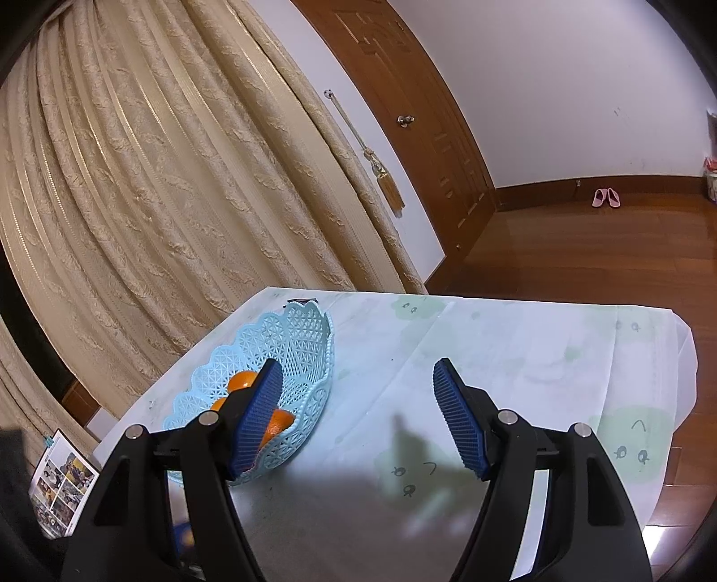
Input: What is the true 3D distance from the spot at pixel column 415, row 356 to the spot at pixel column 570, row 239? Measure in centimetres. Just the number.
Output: 172.5
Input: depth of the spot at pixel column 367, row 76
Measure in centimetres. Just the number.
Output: 116.5
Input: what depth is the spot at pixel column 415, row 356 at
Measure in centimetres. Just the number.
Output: 21.7
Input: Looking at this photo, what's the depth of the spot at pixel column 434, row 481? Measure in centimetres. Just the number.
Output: 12.4
